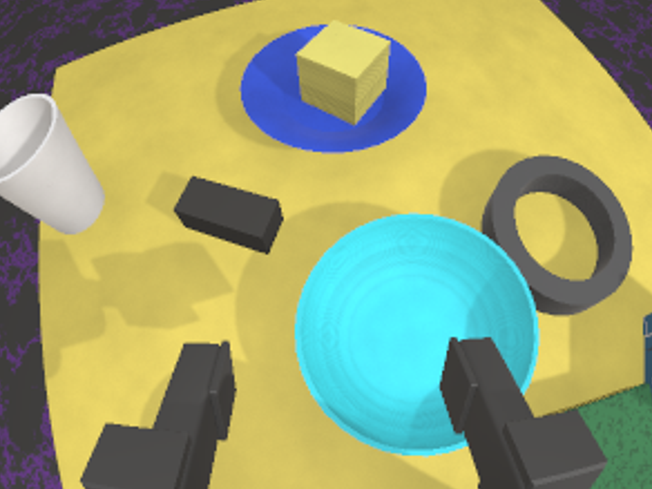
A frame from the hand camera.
Range to the sponge located at (628,472)? (in centimeters) About 17.6 centimeters
Give the depth of the plate located at (320,126) relative to the camera. (in centimeters) About 30.5 centimeters
the block located at (231,213) further than 61 centimeters from cam No
I'm trying to tell which is farther from the camera, the surface at (394,121) or the bowl located at (403,327). The surface at (394,121)
What's the depth to the cup located at (48,175)? (in centimeters) About 21.5 centimeters
So which is further, the surface at (483,240) or the surface at (302,186)? The surface at (302,186)
distance from camera to the surface at (581,117)? (in centimeters) About 31.1 centimeters
